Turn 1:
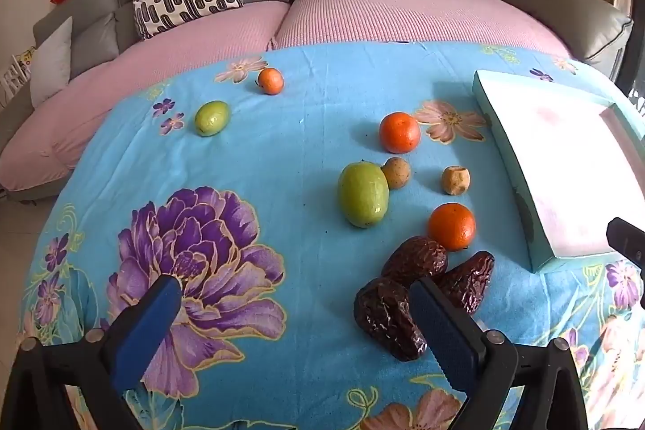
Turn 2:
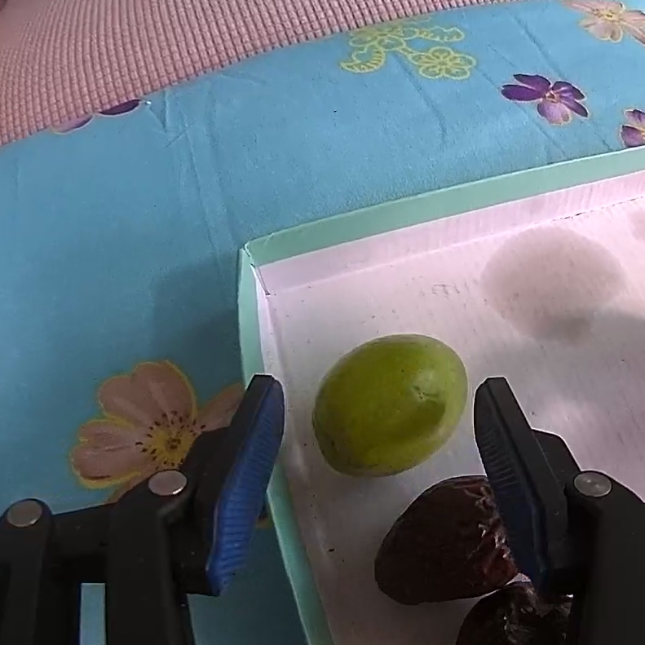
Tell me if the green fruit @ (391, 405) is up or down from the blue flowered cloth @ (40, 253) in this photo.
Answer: down
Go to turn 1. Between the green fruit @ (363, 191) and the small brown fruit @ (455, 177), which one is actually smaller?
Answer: the small brown fruit
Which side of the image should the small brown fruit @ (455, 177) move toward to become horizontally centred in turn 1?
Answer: left
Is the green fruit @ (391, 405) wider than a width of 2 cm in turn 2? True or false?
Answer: true
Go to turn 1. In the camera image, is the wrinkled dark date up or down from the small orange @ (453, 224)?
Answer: down
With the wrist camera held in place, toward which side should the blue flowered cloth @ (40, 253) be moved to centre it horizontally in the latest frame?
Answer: right
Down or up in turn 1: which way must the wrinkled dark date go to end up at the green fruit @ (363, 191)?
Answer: up
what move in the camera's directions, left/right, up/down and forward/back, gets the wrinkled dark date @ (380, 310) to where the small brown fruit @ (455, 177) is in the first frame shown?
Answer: right by 8.0 cm, up by 7.8 cm and forward by 5.3 cm
